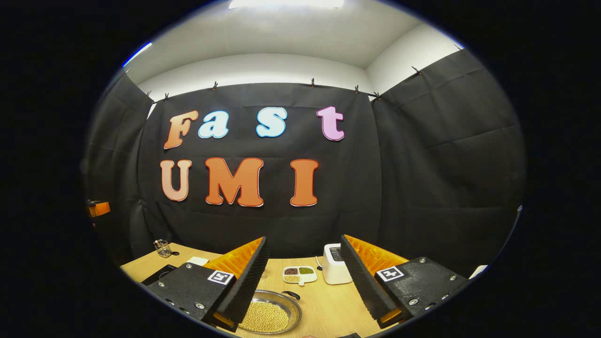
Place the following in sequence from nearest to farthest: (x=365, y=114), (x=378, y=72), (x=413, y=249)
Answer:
1. (x=413, y=249)
2. (x=365, y=114)
3. (x=378, y=72)

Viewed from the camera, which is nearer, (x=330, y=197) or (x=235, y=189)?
(x=235, y=189)

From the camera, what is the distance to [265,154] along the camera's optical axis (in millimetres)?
804

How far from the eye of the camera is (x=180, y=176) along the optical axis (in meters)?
0.697

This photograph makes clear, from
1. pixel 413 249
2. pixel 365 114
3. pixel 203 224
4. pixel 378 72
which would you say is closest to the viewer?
pixel 413 249

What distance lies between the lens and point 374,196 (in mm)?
832

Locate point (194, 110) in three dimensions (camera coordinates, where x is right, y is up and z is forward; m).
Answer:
(-0.749, 0.496, 0.756)

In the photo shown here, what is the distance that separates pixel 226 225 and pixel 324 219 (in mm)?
569

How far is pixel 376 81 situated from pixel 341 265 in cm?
206.8

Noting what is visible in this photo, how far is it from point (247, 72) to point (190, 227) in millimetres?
1486

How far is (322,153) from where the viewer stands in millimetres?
868

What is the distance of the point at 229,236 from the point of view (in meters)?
0.715

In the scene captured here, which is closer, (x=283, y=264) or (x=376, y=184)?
(x=283, y=264)

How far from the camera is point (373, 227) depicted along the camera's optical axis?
2.631 ft

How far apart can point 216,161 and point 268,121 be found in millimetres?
402

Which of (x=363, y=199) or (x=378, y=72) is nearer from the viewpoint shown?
(x=363, y=199)

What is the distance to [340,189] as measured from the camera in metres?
0.856

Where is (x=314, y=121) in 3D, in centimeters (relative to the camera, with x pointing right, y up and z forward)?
(7.9, 36.2, 87.3)

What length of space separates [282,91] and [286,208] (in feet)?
2.837

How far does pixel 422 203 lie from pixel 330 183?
1.809 ft

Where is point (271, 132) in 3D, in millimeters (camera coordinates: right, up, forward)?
(-176, 269, 825)

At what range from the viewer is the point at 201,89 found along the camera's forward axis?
78.5 cm

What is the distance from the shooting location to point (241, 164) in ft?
2.539
